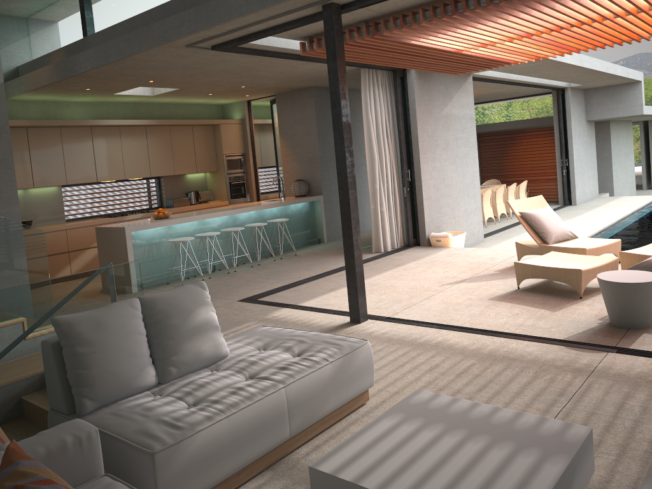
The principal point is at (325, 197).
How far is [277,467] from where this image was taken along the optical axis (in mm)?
2881

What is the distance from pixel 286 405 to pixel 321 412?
300 mm

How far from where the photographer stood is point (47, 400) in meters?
3.35

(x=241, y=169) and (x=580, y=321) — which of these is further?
(x=241, y=169)

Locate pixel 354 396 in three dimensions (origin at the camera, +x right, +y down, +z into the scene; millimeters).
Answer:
(174, 1195, 3377)

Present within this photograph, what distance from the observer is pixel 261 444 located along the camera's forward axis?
2777mm

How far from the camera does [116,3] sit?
7489 millimetres

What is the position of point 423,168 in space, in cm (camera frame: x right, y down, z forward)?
(161, -48, 930)

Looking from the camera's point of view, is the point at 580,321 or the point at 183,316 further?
the point at 580,321

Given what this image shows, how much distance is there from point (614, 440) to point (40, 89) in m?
8.26

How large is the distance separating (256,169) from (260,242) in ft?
10.7

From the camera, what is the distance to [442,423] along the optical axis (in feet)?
8.77

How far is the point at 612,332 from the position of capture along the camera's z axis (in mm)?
4471

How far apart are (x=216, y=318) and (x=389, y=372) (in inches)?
53.6

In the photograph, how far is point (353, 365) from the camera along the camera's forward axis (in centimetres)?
336

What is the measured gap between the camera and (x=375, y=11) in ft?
18.1

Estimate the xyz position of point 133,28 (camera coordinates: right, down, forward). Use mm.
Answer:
(-2363, -2065, 6902)

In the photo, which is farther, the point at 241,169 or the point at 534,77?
the point at 534,77

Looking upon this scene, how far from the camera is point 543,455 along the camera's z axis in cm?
232

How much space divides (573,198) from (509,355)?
12875 millimetres

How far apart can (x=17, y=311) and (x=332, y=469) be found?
2061 millimetres

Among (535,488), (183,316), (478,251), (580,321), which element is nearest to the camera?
(535,488)

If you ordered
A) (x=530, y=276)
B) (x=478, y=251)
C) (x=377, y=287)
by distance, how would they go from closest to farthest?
(x=530, y=276) < (x=377, y=287) < (x=478, y=251)
